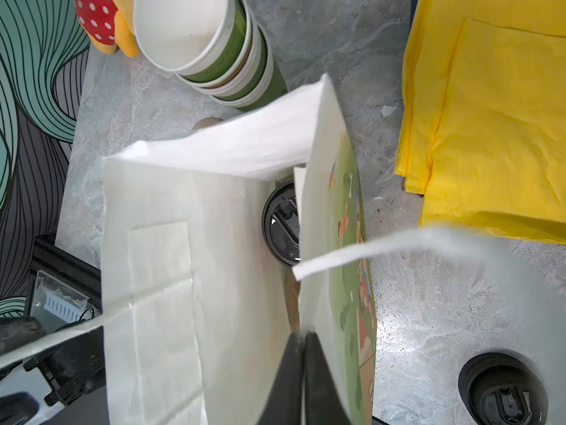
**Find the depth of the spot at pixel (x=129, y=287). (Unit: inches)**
5.4 inches

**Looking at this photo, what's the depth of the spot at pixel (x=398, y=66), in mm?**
307 millimetres

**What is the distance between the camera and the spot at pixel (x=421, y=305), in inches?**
12.4 inches

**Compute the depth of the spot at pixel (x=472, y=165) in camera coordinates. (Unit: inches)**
9.0 inches

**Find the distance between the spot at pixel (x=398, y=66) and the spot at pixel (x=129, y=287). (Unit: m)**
0.366 metres

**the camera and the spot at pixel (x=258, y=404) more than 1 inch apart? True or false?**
true

